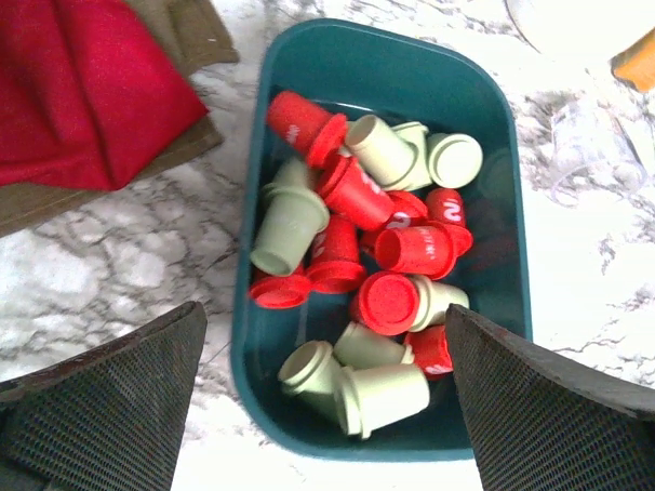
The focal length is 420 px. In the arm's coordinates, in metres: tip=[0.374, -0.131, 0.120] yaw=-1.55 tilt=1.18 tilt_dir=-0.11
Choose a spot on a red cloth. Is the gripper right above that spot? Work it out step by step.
Red cloth: at (87, 100)
Spot straight below the gripper: (262, 341)
Gap right in the picture ≈ -0.108 m
Gap up in the picture ≈ 0.129 m
Picture right, in the arm's axes = (cos(yaw), sin(yaw)) = (cos(-1.55), sin(-1.55)) = (0.021, -1.000)
Picture up, in the arm's axes = (-sin(yaw), cos(yaw)) = (1.000, 0.021)
Move = gap right * picture right + gap up * picture up = -0.108 * (0.021, -1.000) + 0.129 * (1.000, 0.021) = (0.127, 0.111) m
New position = tip + move = (0.374, -0.131) + (0.127, 0.111) = (0.501, -0.020) m
Length of the move = sqrt(0.127^2 + 0.111^2) = 0.169 m
Lined up (within 0.02 m)? 0.169 >= 0.02, so no
